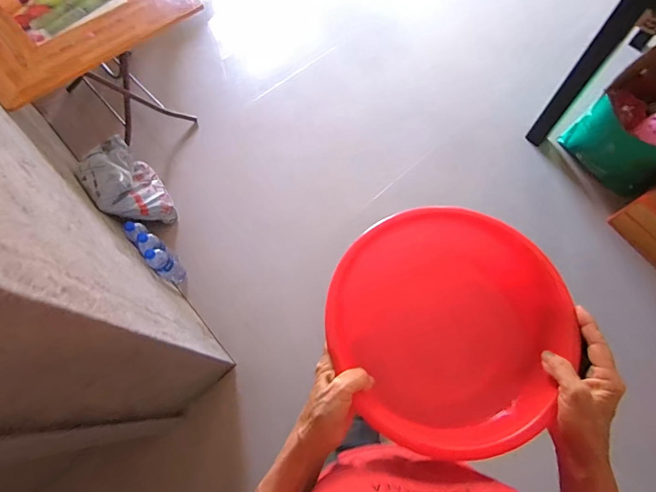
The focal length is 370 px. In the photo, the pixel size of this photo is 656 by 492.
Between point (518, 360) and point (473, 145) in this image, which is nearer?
point (518, 360)

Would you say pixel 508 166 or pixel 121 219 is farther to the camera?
pixel 508 166

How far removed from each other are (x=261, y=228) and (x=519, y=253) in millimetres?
1353

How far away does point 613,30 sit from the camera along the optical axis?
111.0 centimetres

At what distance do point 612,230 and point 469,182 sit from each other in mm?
601

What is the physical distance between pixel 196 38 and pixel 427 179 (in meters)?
1.55

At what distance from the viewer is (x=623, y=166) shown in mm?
1377

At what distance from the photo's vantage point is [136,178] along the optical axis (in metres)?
1.44

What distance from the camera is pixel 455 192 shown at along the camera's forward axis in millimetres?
1719

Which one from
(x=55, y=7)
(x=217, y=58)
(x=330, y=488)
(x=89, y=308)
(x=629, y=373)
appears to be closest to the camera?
(x=330, y=488)

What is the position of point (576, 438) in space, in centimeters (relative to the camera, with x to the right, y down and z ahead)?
(23.7, 18.3, 34.2)

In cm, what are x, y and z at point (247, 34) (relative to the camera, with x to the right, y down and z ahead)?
(-45.9, -121.9, 215.6)

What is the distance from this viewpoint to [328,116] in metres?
1.75

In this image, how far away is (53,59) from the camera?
1.16 meters

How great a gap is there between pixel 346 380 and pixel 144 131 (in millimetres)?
1574

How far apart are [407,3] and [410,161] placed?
3.532 ft

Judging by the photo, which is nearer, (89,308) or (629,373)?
(89,308)

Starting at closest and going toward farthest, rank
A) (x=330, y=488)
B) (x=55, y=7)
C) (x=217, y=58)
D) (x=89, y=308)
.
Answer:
(x=330, y=488), (x=89, y=308), (x=55, y=7), (x=217, y=58)

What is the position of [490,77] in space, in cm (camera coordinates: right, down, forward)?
(71.5, -73.8, 158.3)

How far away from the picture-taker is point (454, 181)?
5.612ft

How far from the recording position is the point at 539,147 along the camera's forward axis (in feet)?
5.06

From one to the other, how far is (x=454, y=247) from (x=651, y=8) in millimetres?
1150

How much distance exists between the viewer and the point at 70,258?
66.1 centimetres
